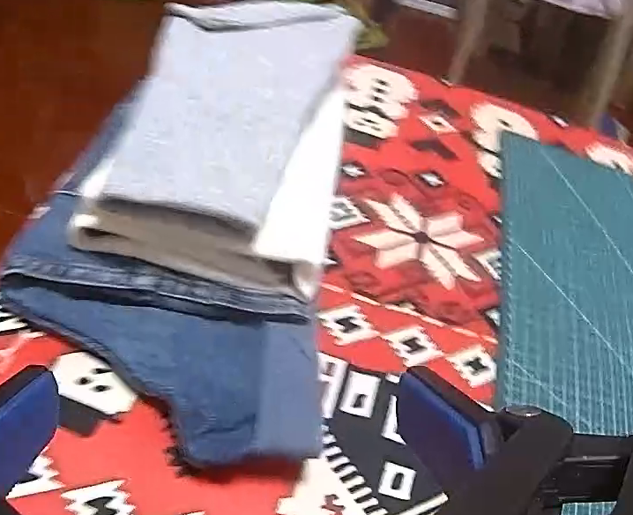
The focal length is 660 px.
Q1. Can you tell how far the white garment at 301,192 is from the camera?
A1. 0.39 m

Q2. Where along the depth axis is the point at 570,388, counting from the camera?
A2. 0.41 m

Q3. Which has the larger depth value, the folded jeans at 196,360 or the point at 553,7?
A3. The point at 553,7

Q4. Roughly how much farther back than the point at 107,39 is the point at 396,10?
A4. 0.38 m

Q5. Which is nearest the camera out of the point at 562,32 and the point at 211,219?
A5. The point at 211,219

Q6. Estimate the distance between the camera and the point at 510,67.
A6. 1.78 m

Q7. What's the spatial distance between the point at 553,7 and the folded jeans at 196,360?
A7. 1.68 m

